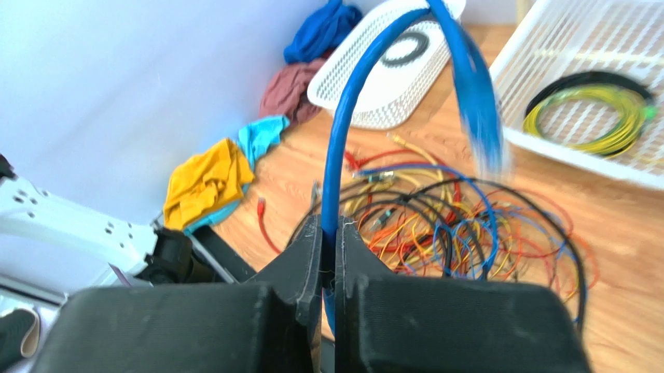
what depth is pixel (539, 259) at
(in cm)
40.9 centimetres
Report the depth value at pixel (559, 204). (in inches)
17.1 inches
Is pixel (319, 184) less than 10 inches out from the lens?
no
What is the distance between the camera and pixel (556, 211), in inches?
17.0 inches
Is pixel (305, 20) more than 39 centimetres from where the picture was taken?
yes
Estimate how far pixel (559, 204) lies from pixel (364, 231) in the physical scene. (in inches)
10.7 inches
